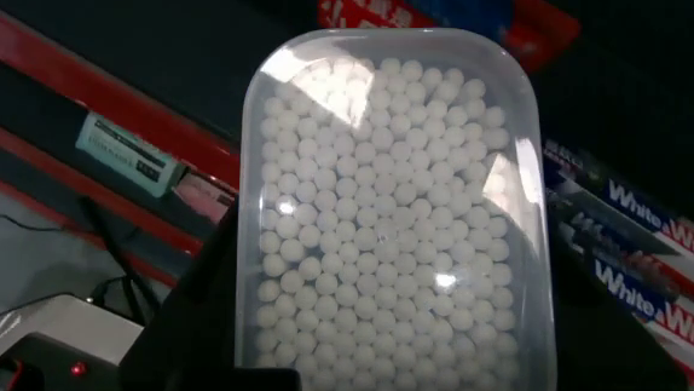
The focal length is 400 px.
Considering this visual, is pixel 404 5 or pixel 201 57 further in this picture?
pixel 201 57

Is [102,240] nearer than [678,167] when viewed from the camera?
No

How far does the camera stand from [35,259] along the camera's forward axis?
1.077m

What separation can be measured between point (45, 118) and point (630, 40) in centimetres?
88.6

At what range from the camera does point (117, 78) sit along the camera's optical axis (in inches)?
12.72

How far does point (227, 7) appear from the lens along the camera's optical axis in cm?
37.6

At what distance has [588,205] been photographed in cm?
33.8

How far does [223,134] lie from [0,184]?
1.095 metres

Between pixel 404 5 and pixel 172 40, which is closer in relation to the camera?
pixel 404 5

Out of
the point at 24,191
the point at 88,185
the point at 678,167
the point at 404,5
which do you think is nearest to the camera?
the point at 404,5

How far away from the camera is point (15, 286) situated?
105.5 centimetres

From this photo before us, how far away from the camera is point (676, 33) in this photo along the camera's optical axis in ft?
1.277

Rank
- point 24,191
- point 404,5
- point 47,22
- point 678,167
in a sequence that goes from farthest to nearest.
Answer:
1. point 24,191
2. point 678,167
3. point 47,22
4. point 404,5

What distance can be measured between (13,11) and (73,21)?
0.044 meters

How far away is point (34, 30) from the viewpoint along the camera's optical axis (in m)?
0.323

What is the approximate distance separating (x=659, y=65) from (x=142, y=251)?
3.688ft

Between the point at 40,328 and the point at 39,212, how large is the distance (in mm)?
353

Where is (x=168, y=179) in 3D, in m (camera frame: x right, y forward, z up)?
(-0.312, 0.689, 0.028)

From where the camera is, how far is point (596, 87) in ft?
1.455

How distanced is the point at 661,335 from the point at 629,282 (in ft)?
0.138

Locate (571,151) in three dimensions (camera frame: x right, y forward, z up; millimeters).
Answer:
(193, 342, 38)

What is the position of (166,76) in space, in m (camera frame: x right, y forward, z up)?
(-0.152, 0.330, 0.100)

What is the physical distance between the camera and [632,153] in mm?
441
